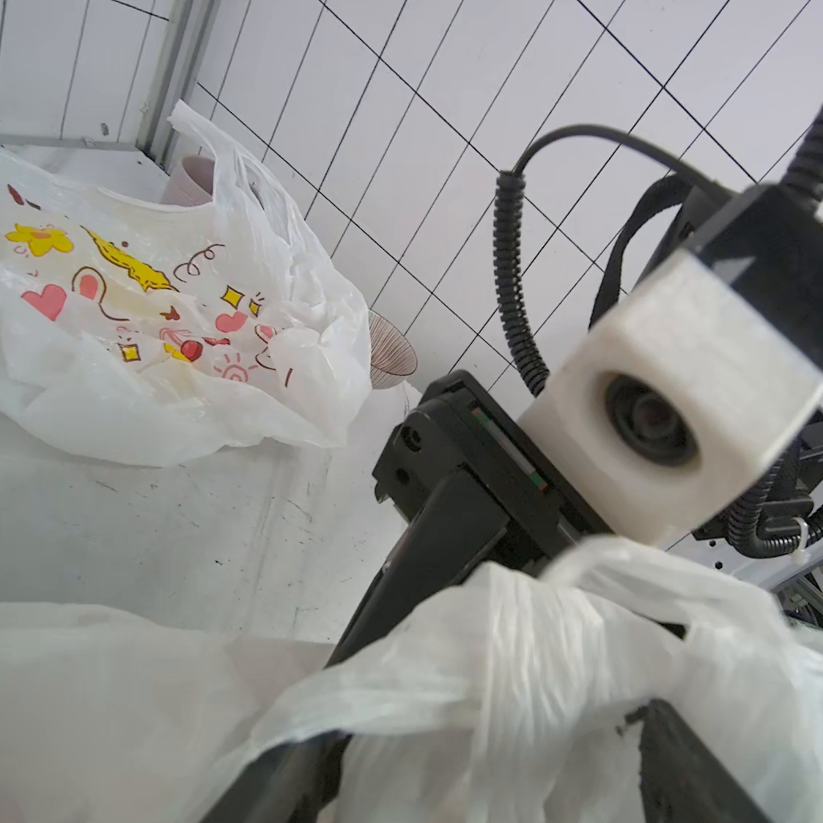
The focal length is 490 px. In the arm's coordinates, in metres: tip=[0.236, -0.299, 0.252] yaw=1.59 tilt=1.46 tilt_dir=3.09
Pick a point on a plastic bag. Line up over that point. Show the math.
Plastic bag: pixel (163, 334)
Going straight down, the gripper lands at: (463, 721)
Error right in the picture ≈ -0.160 m
Error up in the picture ≈ 0.323 m
Picture right, in the arm's axes = (cos(yaw), sin(yaw)) = (cos(1.59), sin(1.59)) = (-0.019, 1.000)
Picture up, in the arm's axes = (-sin(yaw), cos(yaw)) = (-1.000, -0.019)
Move = error right · picture right + error up · picture up = -0.160 · (-0.019, 1.000) + 0.323 · (-1.000, -0.019) = (-0.320, -0.166) m
Target = tip + move = (0.236, -0.299) + (-0.320, -0.166) = (-0.084, -0.465) m
Length of the move = √((-0.320)² + (-0.166)²) = 0.360 m
Lined up already (within 0.02 m)? 0.360 ≥ 0.02, so no
